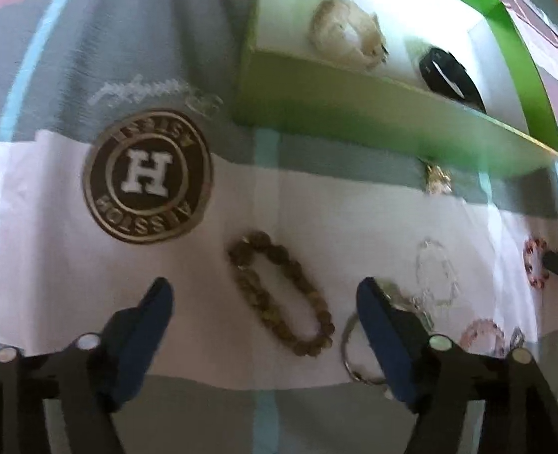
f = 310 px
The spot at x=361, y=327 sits 179 mm from the camera.
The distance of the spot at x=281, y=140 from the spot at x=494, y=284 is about 214 mm.
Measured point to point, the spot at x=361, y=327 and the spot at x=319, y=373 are 38 mm apart.
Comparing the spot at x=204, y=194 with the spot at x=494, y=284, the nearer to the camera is the spot at x=204, y=194.
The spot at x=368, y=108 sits 153 mm from the camera.
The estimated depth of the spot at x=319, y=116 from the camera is 166 mm.
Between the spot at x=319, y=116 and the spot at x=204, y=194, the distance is 79 mm.
